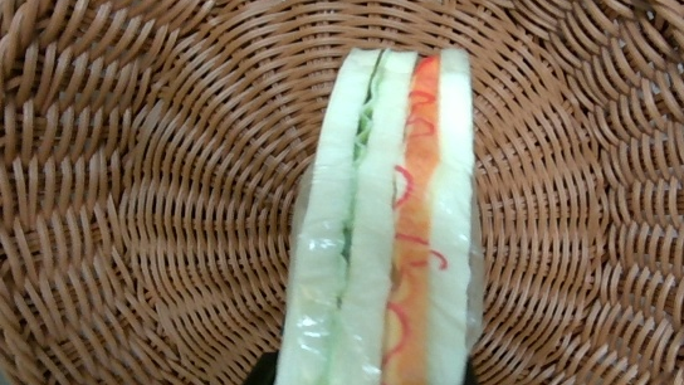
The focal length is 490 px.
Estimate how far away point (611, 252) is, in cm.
21.5
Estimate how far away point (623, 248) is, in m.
0.211
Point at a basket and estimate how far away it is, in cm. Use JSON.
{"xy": [602, 77], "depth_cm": 19.0}
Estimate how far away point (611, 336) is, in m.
0.212
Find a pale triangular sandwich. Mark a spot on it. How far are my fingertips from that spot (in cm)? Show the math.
Where the fingertips would meet: pixel (369, 376), depth: about 16.3 cm
Pale triangular sandwich: pixel (376, 291), depth: about 13.5 cm
Forward = object depth - fingertip depth = 13.5 - 16.3 = -2.8 cm
Right of the fingertips: about 0.4 cm
Down from the fingertips: about -3.3 cm
Straight-line distance = sqrt(forward^2 + right^2 + down^2) = sqrt((-2.8)^2 + 0.4^2 + (-3.3)^2) = 4.3 cm
